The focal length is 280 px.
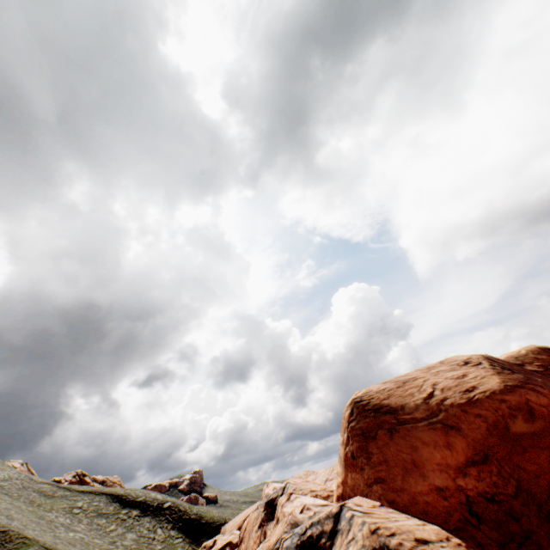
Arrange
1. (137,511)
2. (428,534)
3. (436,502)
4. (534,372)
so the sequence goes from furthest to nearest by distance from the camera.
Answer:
1. (137,511)
2. (534,372)
3. (436,502)
4. (428,534)

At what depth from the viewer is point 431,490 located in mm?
10961

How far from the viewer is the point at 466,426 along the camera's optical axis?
38.4 feet

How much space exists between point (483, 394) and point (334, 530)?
871 cm

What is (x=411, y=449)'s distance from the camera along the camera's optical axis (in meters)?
12.0

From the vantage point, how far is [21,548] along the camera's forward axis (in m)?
22.3

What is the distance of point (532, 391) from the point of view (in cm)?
1233

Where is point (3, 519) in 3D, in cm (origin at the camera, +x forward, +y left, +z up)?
(2556, 2520, -2273)

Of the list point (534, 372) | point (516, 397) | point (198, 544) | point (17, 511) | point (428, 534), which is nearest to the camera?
point (428, 534)

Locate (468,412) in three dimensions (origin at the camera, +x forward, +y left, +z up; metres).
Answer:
(12.05, -8.49, -6.05)

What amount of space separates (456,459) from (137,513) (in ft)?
165

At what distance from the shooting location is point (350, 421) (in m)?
14.6

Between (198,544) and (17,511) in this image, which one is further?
(198,544)

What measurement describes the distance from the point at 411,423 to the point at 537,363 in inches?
488

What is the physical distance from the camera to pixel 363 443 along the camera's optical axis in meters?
13.6

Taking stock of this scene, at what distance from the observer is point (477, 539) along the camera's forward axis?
10.2 metres

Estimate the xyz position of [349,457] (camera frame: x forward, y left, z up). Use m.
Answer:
(14.20, -3.84, -9.43)

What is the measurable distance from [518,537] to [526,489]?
1727mm

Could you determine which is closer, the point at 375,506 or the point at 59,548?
the point at 375,506

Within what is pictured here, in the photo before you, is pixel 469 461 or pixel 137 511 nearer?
pixel 469 461

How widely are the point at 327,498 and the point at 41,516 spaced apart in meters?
36.4

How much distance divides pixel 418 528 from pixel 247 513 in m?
33.6

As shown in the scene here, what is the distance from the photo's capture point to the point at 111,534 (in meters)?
35.8
